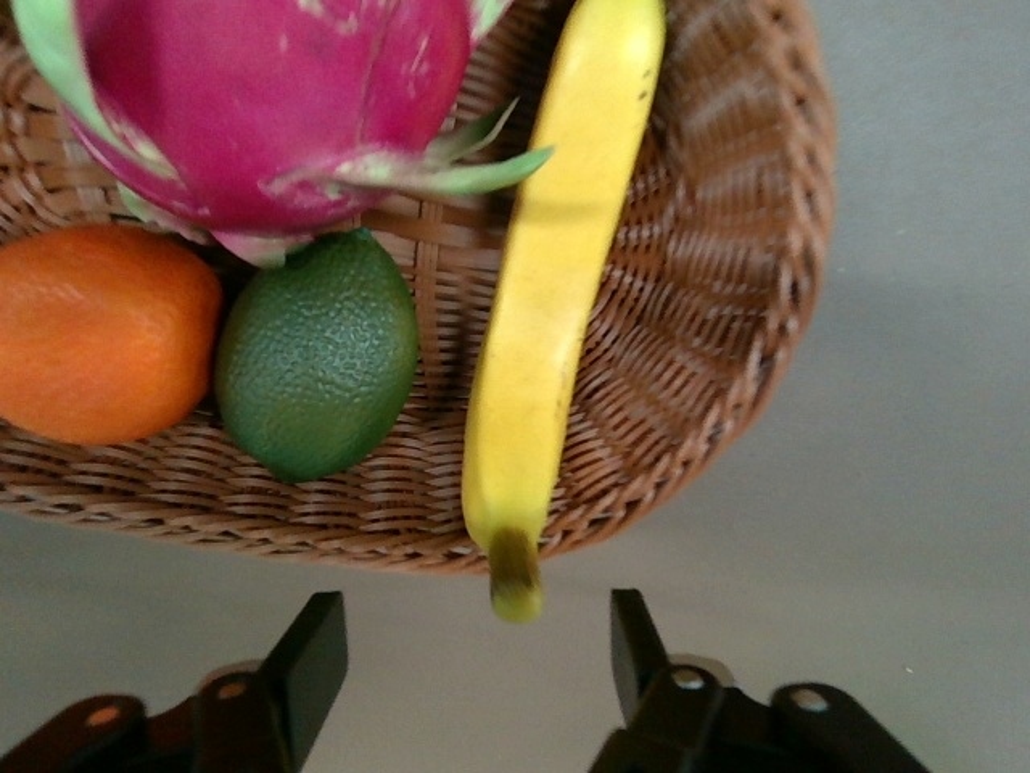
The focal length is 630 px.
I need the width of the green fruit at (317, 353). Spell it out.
seven centimetres
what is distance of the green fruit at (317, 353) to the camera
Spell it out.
twenty centimetres
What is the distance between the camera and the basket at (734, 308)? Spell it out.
twenty-one centimetres
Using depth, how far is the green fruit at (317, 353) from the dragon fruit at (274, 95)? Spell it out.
eight centimetres
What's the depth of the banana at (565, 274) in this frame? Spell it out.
twenty centimetres
